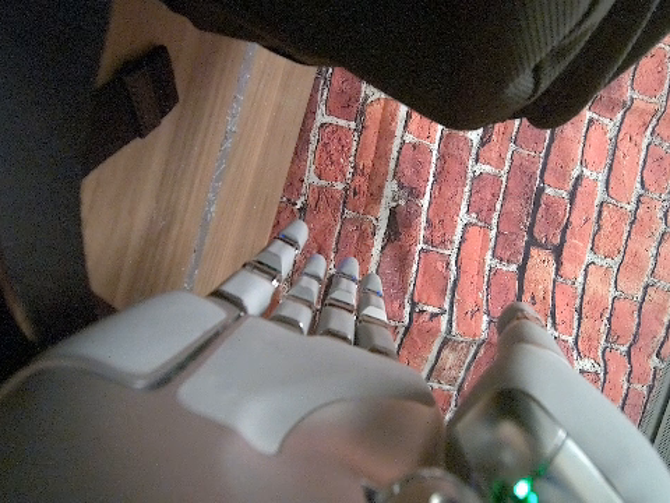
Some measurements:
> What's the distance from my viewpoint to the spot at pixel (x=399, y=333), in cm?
51.3 centimetres
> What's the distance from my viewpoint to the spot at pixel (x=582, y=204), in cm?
53.4 centimetres
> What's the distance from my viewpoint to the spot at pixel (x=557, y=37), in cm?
7.2 centimetres
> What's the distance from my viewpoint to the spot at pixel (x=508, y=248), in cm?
53.1 centimetres
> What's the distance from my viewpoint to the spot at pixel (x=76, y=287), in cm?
9.0 centimetres
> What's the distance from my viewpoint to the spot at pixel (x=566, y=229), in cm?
53.4 centimetres
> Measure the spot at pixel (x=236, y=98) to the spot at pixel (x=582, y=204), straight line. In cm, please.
61.2 centimetres
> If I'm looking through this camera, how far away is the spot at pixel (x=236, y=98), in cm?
26.4 centimetres
